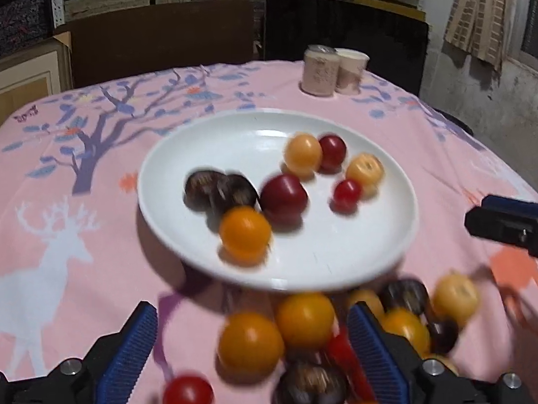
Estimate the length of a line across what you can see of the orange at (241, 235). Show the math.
True span ≈ 3.8 cm
Edges: (219, 228), (270, 245)
Apparent span = sqrt((270 - 219)^2 + (245 - 228)^2) = 54 px
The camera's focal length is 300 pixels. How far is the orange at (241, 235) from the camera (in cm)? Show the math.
Distance from the camera = focal length * true span / apparent span = 300 * 3.8 / 54 = 21.1 cm
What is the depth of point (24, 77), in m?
0.90
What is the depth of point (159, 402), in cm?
15.3
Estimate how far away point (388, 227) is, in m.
0.25
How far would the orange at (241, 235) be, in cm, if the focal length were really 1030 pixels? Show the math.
Distance from the camera = focal length * true span / apparent span = 1030 * 3.8 / 54 = 72.5 cm
